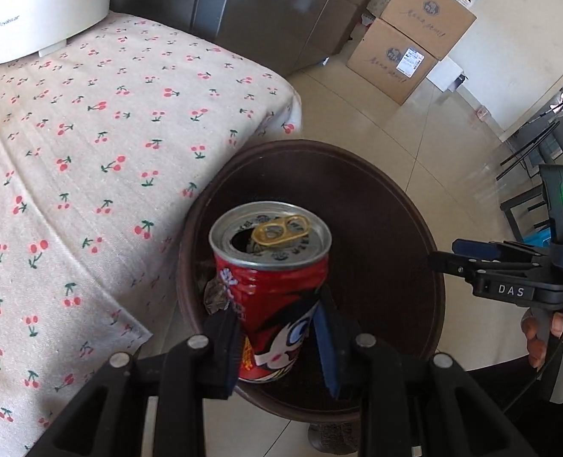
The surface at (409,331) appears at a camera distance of 246 mm.
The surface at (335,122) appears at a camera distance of 765 mm.
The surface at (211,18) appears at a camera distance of 327 mm.
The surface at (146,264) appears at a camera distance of 144 mm.
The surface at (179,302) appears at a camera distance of 155 mm.
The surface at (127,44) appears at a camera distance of 216 mm.
